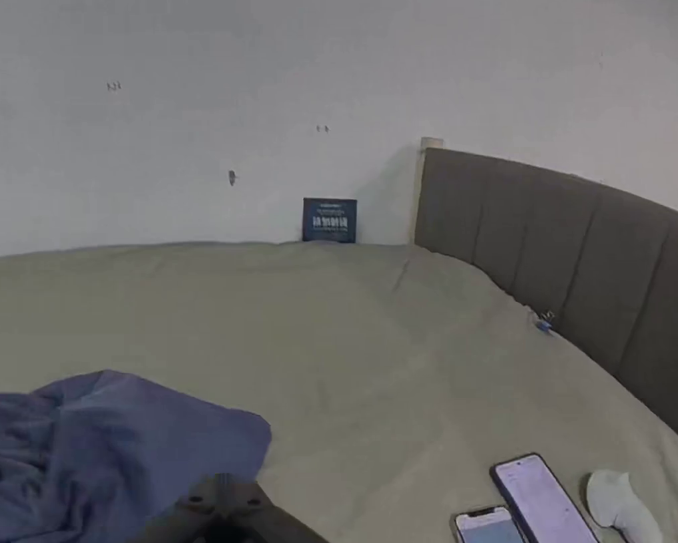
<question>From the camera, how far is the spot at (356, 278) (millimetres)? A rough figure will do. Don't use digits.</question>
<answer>Eight hundred forty-six millimetres.</answer>
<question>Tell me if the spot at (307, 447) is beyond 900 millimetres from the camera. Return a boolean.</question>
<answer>False</answer>
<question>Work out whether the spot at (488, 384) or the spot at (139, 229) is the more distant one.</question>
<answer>The spot at (139, 229).</answer>
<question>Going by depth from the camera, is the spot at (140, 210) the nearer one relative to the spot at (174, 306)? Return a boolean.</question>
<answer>False</answer>
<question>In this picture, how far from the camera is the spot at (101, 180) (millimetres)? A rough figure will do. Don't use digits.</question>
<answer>Nine hundred twenty-nine millimetres.</answer>
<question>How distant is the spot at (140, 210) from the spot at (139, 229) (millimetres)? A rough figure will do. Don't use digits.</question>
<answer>Fifty-eight millimetres.</answer>
